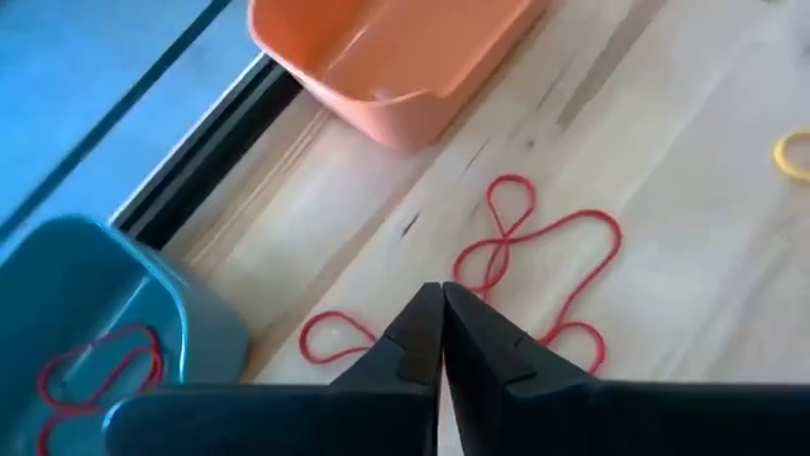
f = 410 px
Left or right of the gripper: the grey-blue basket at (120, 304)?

Left!

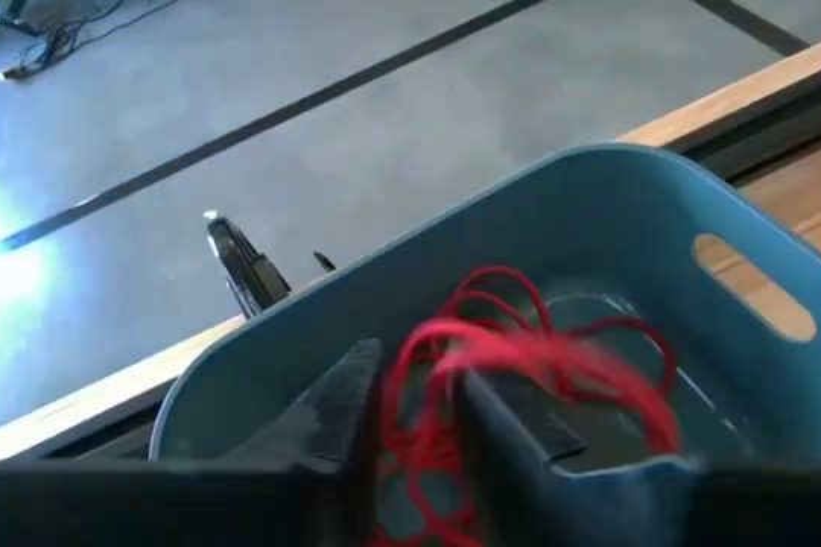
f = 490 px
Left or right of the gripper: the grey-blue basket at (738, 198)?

Right!

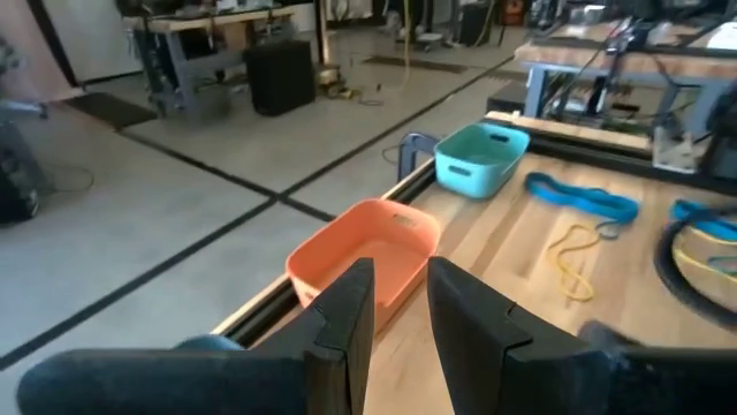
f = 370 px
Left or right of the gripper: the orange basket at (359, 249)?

Left!

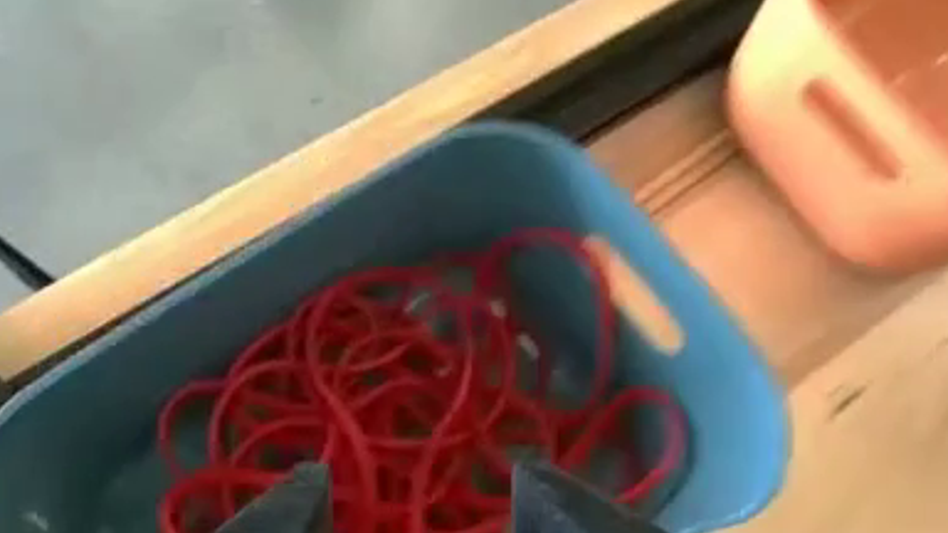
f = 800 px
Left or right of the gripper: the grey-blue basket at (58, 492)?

Left!

